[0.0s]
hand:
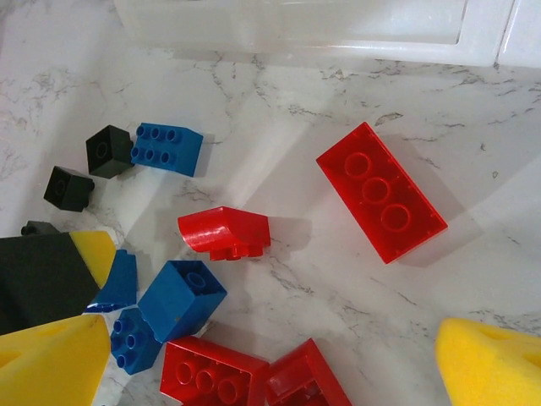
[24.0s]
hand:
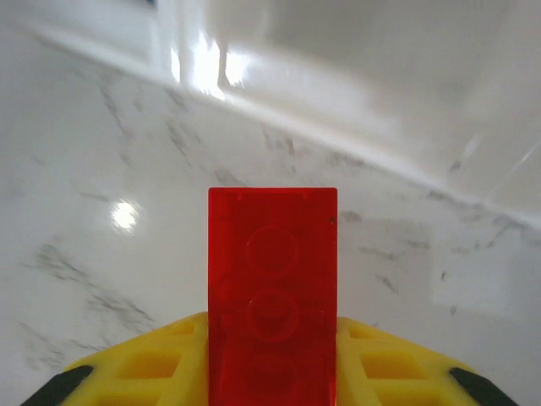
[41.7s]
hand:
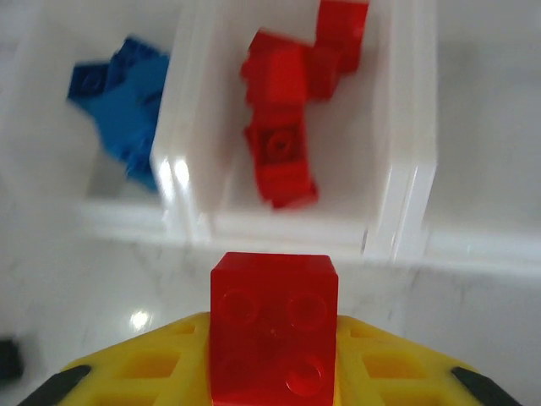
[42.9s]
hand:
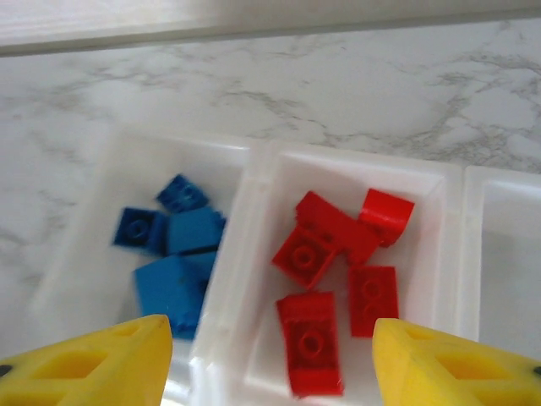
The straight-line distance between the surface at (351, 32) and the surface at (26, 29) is 386 mm.
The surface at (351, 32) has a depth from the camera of 348 mm.
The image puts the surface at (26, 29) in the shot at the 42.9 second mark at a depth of 400 mm.
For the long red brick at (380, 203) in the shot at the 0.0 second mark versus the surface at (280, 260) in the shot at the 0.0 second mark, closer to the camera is the long red brick at (380, 203) in the shot at the 0.0 second mark.
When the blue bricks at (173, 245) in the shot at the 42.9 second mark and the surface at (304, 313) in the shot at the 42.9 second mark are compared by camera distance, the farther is the blue bricks at (173, 245) in the shot at the 42.9 second mark.
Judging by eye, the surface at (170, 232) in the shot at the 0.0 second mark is 248 mm from the camera.
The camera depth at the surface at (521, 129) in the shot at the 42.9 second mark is 281 mm.
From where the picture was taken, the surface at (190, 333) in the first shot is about 216 mm away.
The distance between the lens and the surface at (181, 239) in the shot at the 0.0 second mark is 242 mm.
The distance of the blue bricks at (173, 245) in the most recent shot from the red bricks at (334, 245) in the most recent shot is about 120 mm.
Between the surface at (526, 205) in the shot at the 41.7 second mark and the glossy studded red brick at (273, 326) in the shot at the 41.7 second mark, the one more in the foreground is the glossy studded red brick at (273, 326) in the shot at the 41.7 second mark.
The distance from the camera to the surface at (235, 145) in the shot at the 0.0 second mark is 230 mm.
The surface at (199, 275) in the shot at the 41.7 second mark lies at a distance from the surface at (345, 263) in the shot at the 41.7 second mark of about 102 mm.
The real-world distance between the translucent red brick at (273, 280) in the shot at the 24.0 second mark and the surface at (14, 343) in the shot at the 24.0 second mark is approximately 158 mm.
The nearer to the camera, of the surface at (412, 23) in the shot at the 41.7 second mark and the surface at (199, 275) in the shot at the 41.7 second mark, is the surface at (412, 23) in the shot at the 41.7 second mark.
